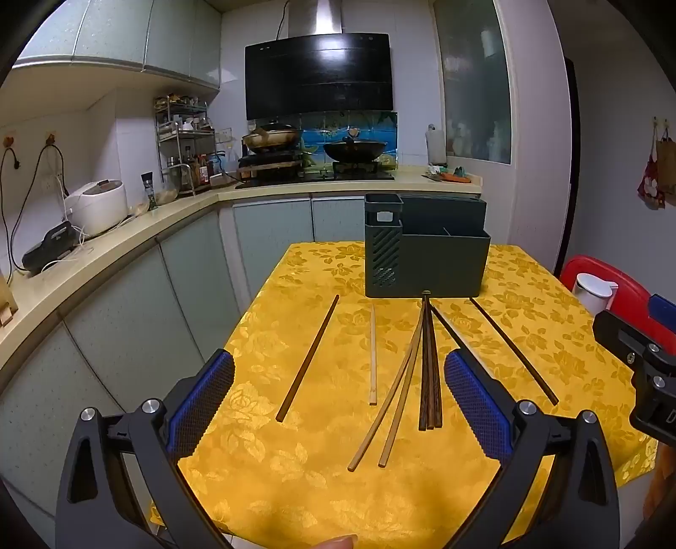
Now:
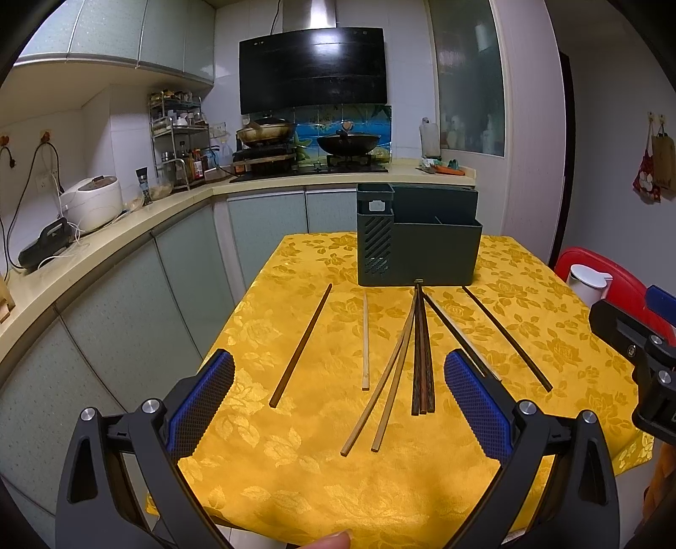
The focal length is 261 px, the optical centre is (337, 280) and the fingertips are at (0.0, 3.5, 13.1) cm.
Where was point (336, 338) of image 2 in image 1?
[344, 351]
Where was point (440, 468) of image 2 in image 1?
[446, 483]
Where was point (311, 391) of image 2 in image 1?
[318, 406]
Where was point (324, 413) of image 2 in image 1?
[331, 428]
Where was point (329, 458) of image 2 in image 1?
[336, 473]
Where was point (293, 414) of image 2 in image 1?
[300, 428]
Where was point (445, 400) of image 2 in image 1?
[452, 415]
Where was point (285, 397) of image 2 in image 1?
[291, 411]
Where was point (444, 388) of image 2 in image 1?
[452, 403]
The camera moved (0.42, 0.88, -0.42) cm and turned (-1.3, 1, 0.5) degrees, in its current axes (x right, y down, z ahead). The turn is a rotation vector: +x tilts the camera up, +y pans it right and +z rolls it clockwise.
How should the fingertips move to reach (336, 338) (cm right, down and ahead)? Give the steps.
Same point in image 1: (344, 351)
Lens distortion: small
With the camera's turn undone = (344, 351) rotated by (1.3, -1, -0.5) degrees = (340, 345)
Parallax in y = 345 − 338 = 7 px, too small to triangulate
Depth by eye ≈ 34.0 cm
Right of the camera ≈ 0.0 cm
Down from the camera ≈ 7.7 cm
Offset = (right, down, depth) − fingertips = (0.0, 7.7, 34.0) − (0.0, 3.5, 13.1) = (0.0, 4.2, 20.9) cm
Between the fingers? no
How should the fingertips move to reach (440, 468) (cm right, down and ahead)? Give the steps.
Same point in image 1: (446, 483)
Lens distortion: too large to triangulate
Depth by eye ≈ 17.3 cm
Right of the camera ≈ 9.2 cm
Down from the camera ≈ 16.6 cm
Offset = (right, down, depth) − fingertips = (9.2, 16.6, 17.3) − (0.0, 3.5, 13.1) = (9.2, 13.1, 4.2) cm
Between the fingers? no
